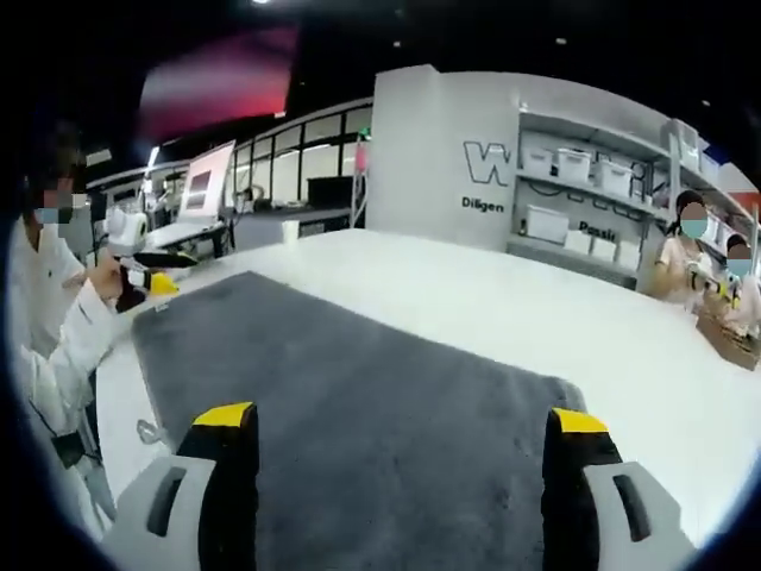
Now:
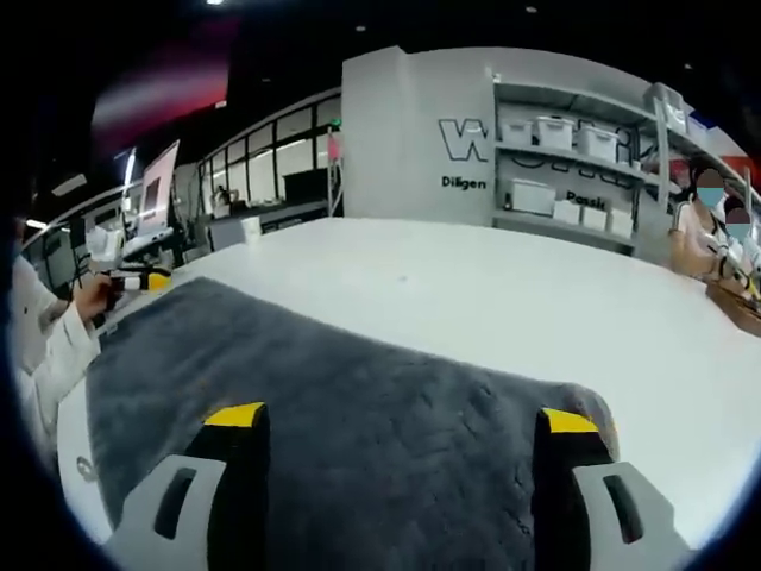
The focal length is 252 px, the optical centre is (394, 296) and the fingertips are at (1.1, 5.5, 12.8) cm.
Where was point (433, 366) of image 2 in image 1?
[453, 358]
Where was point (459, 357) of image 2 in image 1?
[473, 351]
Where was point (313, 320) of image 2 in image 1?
[354, 313]
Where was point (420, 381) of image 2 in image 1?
[438, 371]
